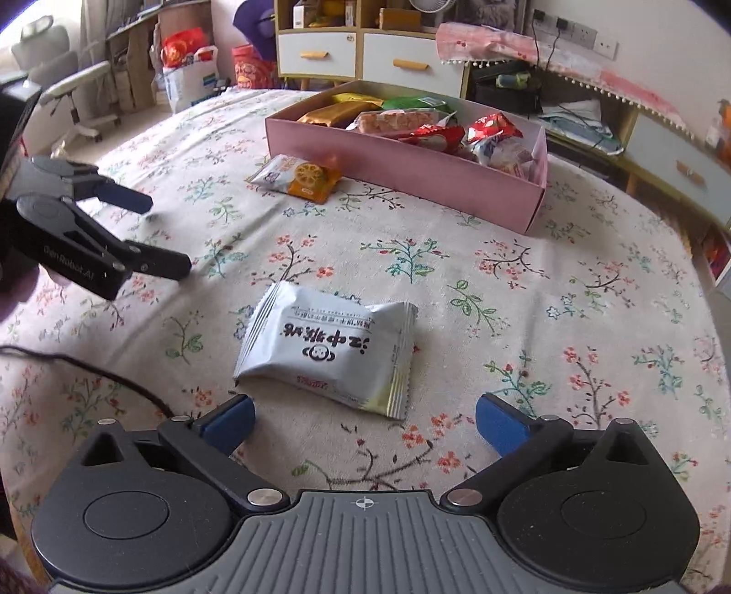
- the white packet at <333, 347> width: 4.9 centimeters
- depth to the pink box: 23.9 centimeters
- longest extent of the white packet at <333, 347>: 8.4 centimeters
- nearest pick (the white packet at <333, 347>, the red snack packet at <432, 137>): the white packet
